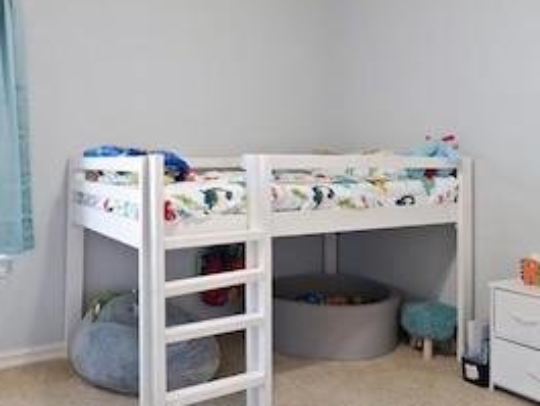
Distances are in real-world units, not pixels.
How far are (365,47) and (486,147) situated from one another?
1.15 m

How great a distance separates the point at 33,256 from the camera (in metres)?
3.05

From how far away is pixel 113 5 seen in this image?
10.5 feet

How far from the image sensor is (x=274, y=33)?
13.0 ft

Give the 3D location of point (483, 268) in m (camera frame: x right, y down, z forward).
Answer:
(1.17, 0.35, 3.43)

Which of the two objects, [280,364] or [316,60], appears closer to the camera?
[280,364]

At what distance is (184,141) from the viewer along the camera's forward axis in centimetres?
358

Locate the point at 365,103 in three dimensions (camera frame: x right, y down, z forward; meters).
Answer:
(0.64, -0.71, 4.05)

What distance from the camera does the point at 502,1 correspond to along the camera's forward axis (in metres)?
3.20

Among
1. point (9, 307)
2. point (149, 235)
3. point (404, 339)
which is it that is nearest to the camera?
point (149, 235)

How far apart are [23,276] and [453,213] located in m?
2.40

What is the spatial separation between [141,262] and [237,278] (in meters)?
0.42

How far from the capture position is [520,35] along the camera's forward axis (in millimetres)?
3146

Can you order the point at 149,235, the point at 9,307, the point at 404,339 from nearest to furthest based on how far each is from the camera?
the point at 149,235, the point at 9,307, the point at 404,339

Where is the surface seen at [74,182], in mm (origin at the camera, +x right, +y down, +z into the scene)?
(-1094, -117, 3057)

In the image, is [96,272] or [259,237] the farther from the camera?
[96,272]

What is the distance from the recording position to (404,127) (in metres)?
3.81

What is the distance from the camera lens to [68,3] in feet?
10.0

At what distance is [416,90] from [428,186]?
803mm

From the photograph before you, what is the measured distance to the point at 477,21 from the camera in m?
3.32

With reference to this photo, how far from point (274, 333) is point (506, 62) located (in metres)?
1.99

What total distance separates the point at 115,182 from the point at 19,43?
1.00m
